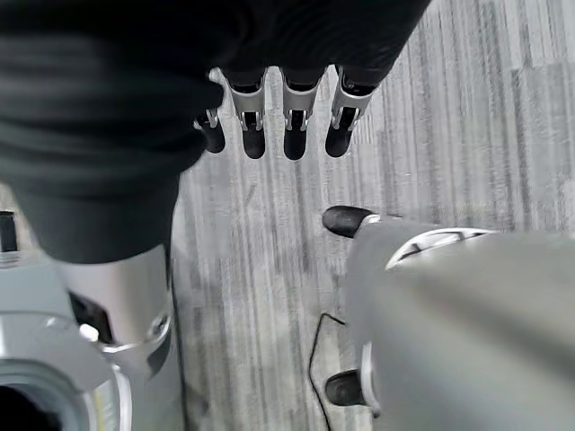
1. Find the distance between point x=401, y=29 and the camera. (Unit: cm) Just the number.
6.7
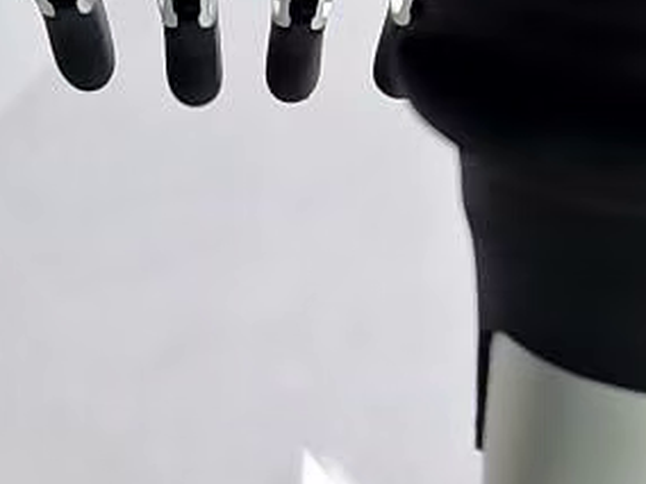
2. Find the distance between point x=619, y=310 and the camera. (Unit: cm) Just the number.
6.4
